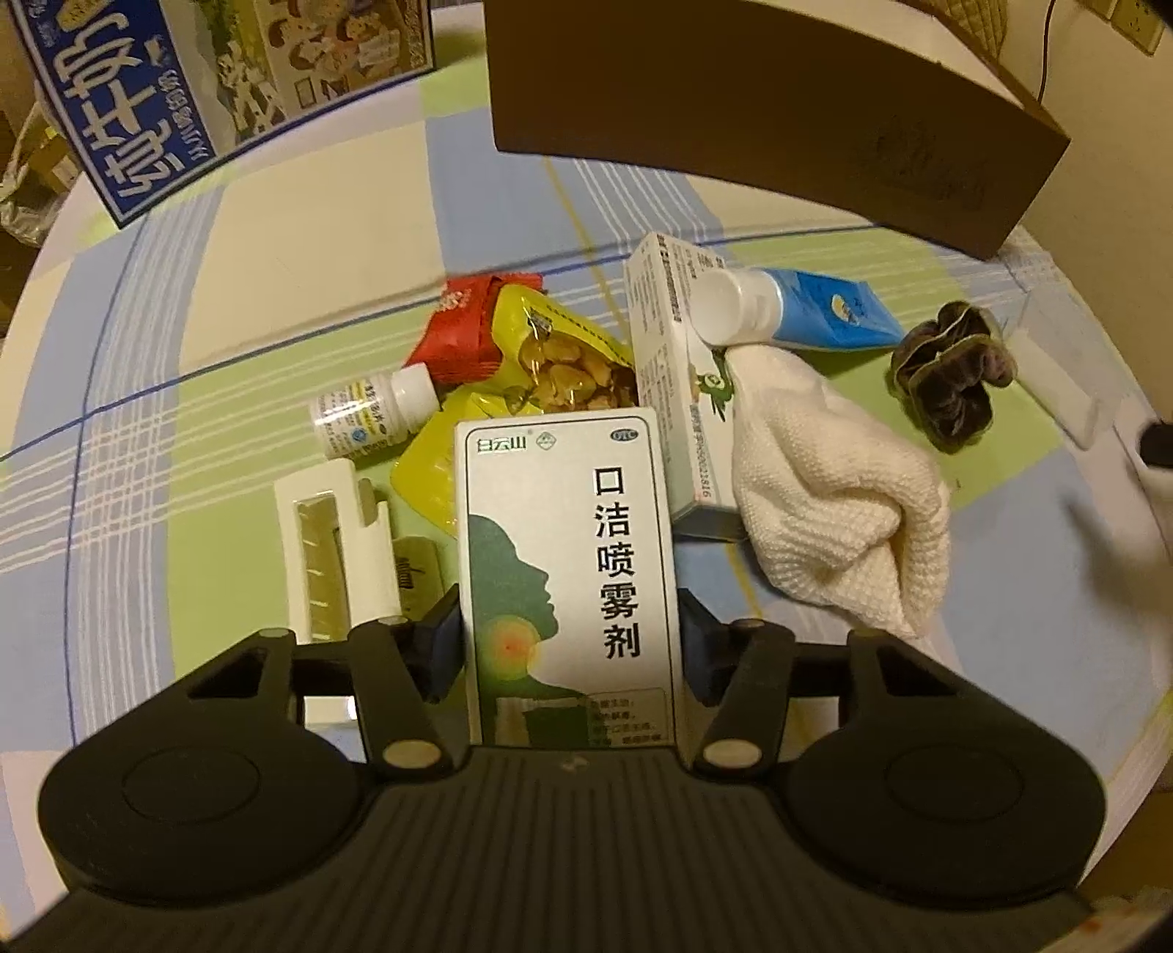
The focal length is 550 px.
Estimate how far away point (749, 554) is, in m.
0.189
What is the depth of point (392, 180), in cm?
28.0
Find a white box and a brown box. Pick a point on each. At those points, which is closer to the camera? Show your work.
White box: at (682, 378), depth ≈ 18.1 cm
Brown box: at (739, 91), depth ≈ 22.8 cm
Depths: 18.1 < 22.8
Answer: white box
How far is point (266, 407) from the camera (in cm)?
21.4
